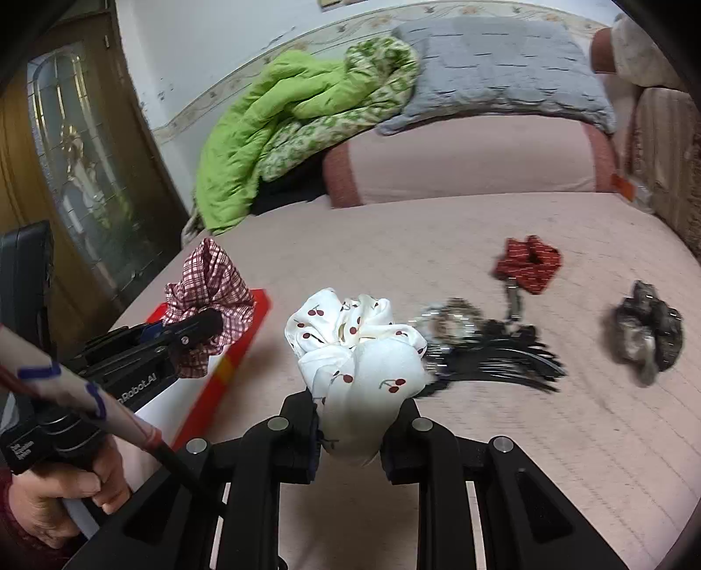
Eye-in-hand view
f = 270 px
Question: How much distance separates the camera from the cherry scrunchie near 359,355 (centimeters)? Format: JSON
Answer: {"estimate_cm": 9.4}

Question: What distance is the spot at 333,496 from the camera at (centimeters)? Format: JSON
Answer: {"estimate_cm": 16.0}

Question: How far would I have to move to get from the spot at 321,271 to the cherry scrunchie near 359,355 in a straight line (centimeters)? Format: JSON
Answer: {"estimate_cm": 33.2}

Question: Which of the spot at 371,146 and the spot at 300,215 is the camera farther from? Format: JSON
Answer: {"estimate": "spot at 300,215"}

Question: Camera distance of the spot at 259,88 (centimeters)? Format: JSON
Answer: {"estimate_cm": 60.7}

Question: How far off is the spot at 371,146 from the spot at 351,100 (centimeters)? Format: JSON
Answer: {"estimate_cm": 13.7}

